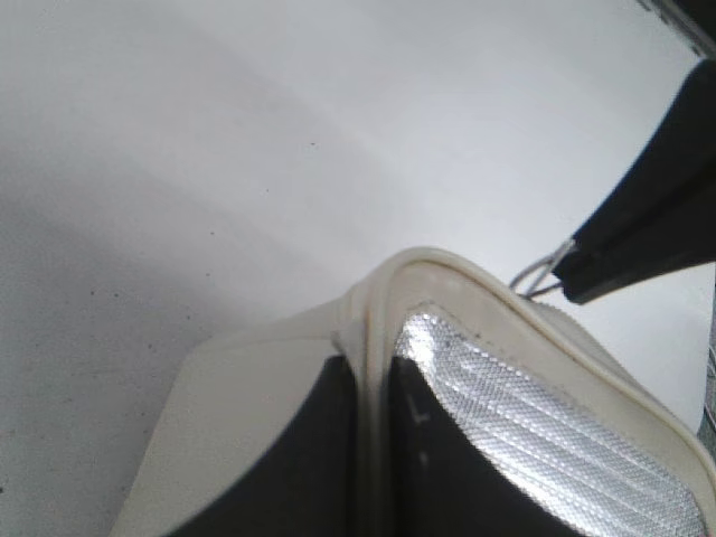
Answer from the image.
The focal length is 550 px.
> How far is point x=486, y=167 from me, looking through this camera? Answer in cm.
35.1 centimetres
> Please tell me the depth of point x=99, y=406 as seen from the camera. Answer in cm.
21.6 centimetres
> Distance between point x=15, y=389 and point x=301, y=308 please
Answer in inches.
4.7 inches
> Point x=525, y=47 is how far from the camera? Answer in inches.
15.9 inches
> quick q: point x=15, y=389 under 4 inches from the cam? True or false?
false
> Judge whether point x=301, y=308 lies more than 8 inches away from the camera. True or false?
true
